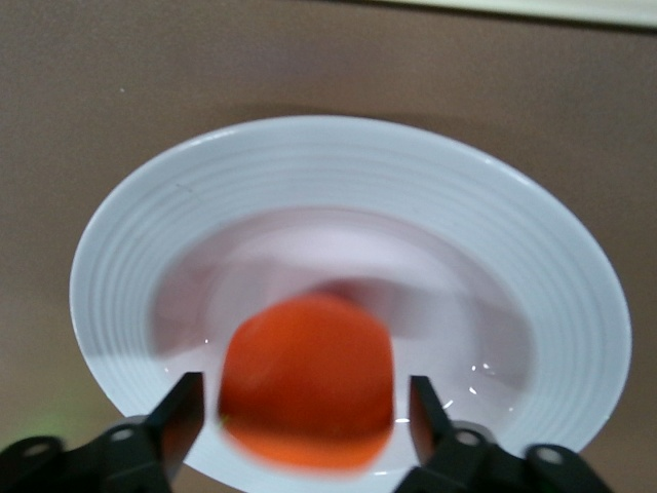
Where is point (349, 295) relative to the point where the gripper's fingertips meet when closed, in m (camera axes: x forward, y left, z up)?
(0.003, -0.018, 0.044)

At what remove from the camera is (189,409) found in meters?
0.14

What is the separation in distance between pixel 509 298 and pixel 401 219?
0.159ft

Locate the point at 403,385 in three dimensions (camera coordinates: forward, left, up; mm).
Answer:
(186, -34, -63)

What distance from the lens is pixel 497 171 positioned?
107mm

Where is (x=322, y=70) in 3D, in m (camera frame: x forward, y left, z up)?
(0.129, 0.003, 0.059)

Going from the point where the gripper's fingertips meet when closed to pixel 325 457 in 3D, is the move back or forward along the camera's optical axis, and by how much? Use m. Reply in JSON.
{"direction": "back", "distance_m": 0.029}

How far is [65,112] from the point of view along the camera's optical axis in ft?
0.49

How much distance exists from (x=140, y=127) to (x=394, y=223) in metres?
0.10

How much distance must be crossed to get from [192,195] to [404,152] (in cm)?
6.9

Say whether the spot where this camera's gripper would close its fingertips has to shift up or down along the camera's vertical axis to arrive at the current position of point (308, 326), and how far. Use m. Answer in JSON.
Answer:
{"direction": "up", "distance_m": 0.035}

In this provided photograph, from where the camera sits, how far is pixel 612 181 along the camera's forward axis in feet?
0.44

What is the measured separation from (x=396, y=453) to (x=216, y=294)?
0.12 metres

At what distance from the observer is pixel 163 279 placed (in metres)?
0.16

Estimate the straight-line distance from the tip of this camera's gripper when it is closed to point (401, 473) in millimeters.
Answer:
85

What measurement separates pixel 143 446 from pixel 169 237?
6.8 centimetres

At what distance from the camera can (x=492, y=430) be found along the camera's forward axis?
17.6 cm

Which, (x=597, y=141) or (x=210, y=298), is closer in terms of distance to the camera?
(x=597, y=141)

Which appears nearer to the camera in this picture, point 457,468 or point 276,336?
point 457,468

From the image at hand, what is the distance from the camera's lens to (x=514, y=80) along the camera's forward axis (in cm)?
12.3

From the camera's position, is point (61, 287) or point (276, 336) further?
point (61, 287)

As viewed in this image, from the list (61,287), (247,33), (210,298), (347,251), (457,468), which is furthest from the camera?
(61,287)

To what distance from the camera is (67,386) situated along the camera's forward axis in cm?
24.6

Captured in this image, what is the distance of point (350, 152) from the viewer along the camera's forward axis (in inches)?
4.46

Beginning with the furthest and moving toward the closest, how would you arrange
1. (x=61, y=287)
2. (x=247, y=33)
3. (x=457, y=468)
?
(x=61, y=287)
(x=247, y=33)
(x=457, y=468)

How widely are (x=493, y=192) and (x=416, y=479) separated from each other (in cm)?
7.6

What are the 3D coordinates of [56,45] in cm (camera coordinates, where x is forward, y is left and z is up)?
(13.6, 9.5, 7.1)
